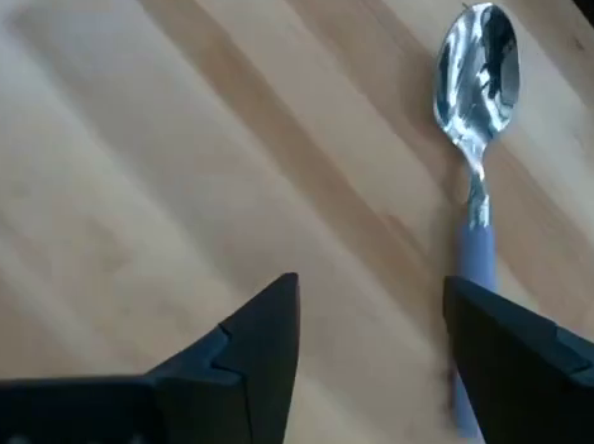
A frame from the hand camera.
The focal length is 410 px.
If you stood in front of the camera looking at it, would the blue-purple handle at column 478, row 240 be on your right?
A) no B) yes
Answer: A
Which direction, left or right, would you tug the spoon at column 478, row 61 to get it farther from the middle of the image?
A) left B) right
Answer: B
